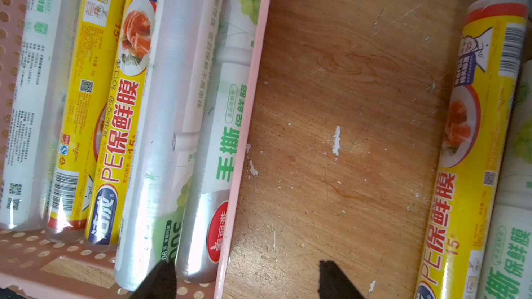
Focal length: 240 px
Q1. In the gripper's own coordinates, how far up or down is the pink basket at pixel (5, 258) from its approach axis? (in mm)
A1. 89 mm down.

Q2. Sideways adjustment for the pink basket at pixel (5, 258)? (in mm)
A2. 211 mm to the left.

